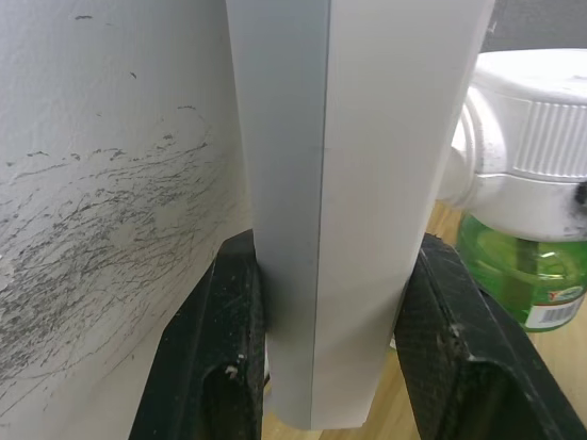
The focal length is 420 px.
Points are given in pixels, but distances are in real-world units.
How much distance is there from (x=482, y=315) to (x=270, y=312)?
0.04m

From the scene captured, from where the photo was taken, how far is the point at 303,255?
0.07 m

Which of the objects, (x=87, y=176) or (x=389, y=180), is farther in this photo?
(x=87, y=176)

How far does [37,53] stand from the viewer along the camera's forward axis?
70mm

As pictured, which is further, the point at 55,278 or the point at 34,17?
the point at 55,278

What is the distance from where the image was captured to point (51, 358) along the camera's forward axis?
10.3 centimetres

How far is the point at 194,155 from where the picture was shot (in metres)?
0.11

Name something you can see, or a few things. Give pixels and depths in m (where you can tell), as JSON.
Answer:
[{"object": "strip", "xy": [364, 165], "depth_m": 0.059}, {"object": "green liquid bottle", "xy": [530, 273]}]

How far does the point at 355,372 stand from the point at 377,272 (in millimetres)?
34

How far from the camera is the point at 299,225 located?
0.06 metres

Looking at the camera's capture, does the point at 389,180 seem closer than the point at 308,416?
Yes

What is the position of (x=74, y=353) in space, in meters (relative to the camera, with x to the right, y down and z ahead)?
(-0.057, 0.034, 0.109)

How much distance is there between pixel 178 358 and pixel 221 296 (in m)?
0.01

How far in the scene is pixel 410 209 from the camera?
0.06m

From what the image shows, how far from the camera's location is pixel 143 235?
11.1 centimetres

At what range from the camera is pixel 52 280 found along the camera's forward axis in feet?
0.30

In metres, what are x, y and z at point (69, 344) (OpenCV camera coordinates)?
(-0.056, 0.031, 0.106)
